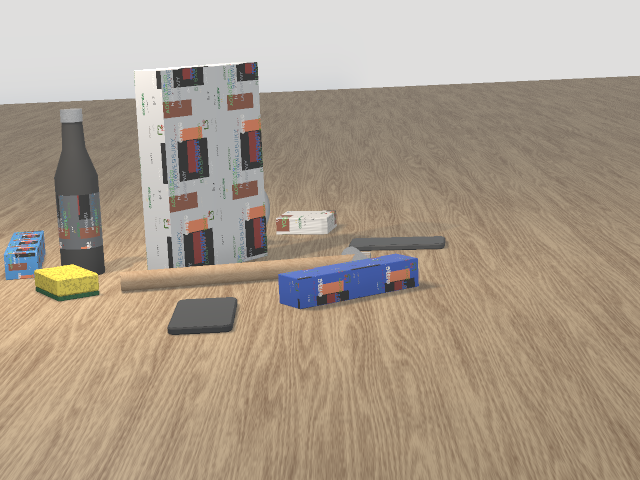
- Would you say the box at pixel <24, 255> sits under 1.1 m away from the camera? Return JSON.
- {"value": false}
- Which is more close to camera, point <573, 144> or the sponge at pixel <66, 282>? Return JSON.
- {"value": "sponge at pixel <66, 282>"}
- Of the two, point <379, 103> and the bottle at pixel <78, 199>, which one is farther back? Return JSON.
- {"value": "point <379, 103>"}
